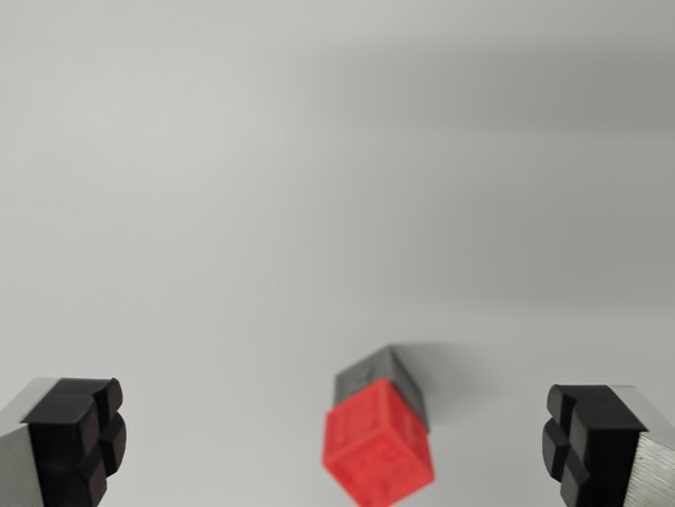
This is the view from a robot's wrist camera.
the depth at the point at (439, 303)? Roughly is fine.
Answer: 42 cm.
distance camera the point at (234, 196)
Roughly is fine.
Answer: 40 cm.
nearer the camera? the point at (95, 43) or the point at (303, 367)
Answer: The point at (95, 43).
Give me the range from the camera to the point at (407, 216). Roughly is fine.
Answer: 40 cm.
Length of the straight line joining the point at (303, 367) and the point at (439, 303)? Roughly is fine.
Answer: 12 cm.
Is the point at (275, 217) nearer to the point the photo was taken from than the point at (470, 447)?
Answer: Yes.
